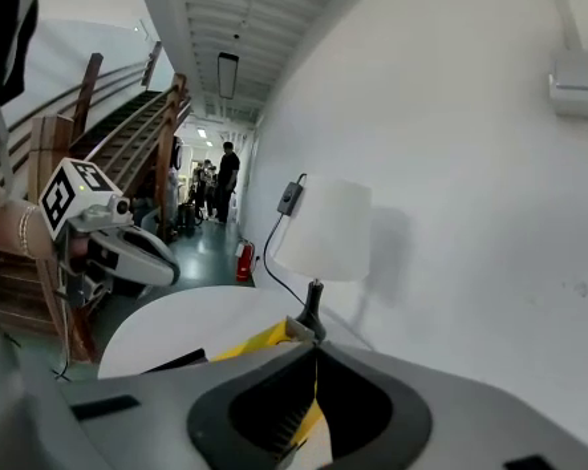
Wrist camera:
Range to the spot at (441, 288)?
~298 millimeters

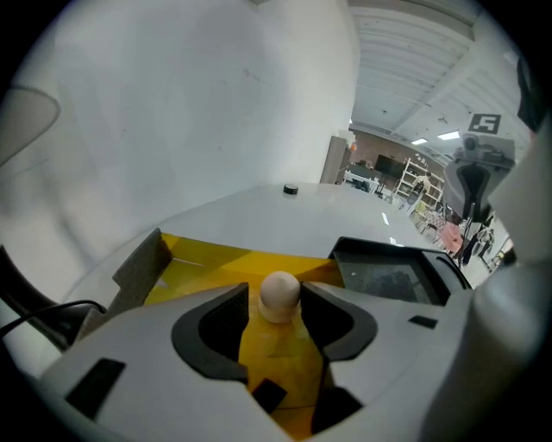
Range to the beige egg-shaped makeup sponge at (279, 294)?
~102 millimeters

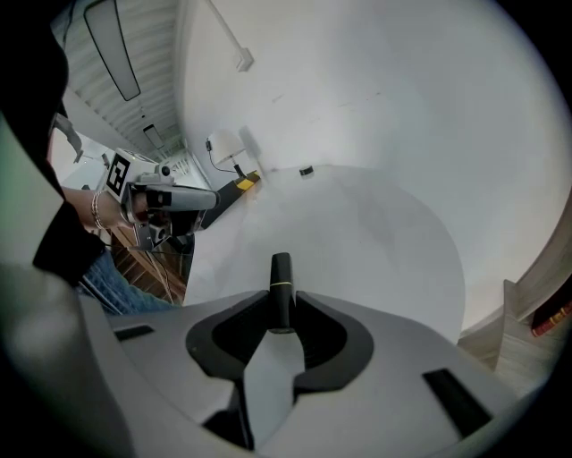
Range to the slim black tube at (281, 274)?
~121 millimeters

